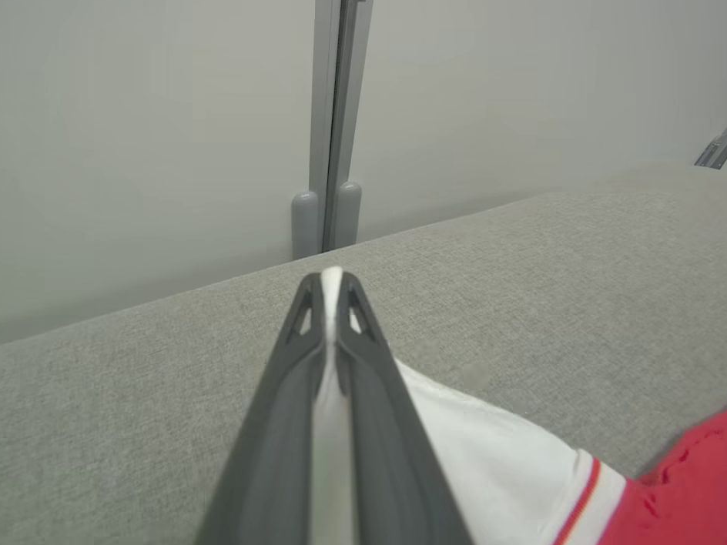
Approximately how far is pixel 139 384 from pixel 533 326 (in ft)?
0.698

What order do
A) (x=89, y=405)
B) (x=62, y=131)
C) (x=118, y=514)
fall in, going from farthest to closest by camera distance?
(x=62, y=131) > (x=89, y=405) > (x=118, y=514)

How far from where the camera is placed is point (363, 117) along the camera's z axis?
461 millimetres

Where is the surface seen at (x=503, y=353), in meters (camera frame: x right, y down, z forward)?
(0.075, 0.044, 0.208)

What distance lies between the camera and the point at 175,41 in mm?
320

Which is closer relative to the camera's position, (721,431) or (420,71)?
(721,431)

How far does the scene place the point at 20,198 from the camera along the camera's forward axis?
35.4cm

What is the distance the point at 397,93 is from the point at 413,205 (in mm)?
192

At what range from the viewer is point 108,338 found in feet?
0.635

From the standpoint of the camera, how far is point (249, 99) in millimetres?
383

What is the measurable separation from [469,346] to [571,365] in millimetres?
54

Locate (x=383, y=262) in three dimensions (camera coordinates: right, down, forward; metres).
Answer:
(0.014, -0.007, 0.261)

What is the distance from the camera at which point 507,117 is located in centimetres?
54.9

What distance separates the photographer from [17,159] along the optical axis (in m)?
0.329

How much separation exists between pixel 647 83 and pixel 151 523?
827 mm

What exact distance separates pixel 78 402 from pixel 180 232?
0.331 meters

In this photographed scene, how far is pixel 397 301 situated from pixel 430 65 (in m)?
0.348

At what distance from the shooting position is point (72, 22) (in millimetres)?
279

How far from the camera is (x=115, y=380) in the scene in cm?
17.2

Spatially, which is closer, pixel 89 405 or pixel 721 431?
pixel 89 405

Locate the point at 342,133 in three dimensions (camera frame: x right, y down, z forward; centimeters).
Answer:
(-2.6, -17.4, 46.3)

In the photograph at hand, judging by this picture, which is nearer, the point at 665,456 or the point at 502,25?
the point at 665,456

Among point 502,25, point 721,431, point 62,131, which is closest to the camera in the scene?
point 721,431
